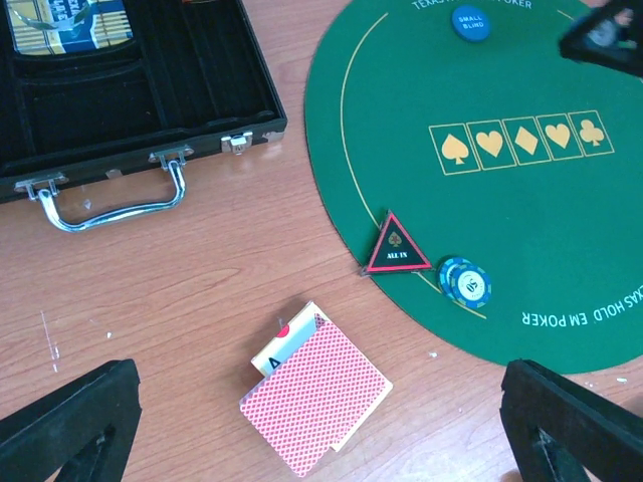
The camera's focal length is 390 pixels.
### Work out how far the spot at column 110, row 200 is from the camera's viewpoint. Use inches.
around 12.6 in

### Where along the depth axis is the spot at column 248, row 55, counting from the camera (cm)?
around 36.0 cm

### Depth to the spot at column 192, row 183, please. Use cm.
around 33.8 cm

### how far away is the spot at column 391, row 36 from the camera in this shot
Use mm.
around 426 mm

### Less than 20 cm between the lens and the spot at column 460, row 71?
nope

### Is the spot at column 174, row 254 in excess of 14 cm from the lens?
yep

